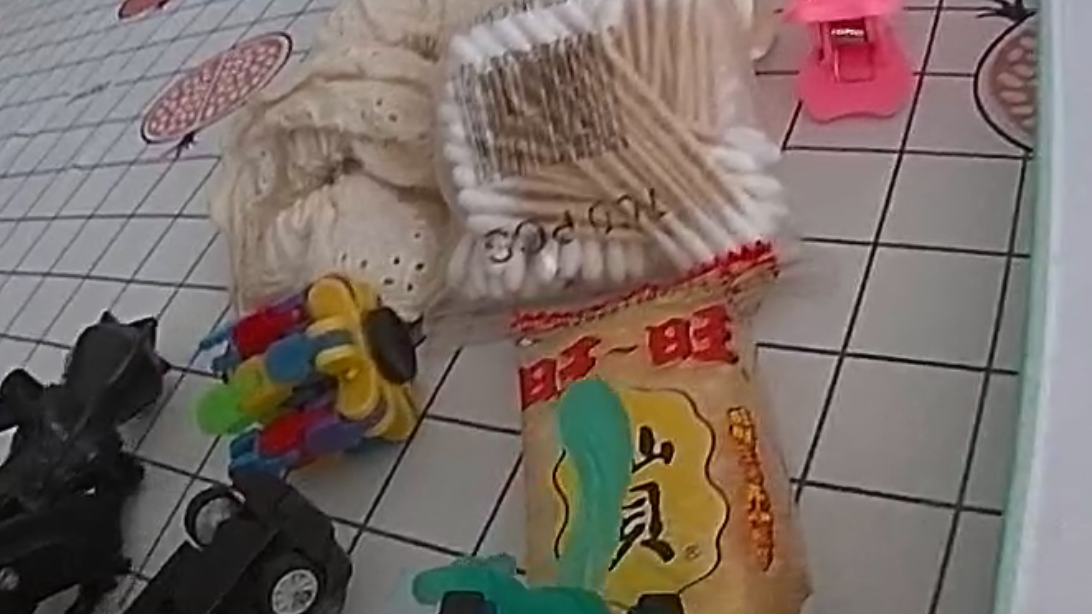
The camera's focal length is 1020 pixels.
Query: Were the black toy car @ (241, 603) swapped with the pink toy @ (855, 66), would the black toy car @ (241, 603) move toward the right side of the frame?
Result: yes
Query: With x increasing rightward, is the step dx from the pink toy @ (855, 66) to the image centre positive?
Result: no
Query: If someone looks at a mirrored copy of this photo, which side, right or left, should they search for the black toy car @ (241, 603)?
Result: right
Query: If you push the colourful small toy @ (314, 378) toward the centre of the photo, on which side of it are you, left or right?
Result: left
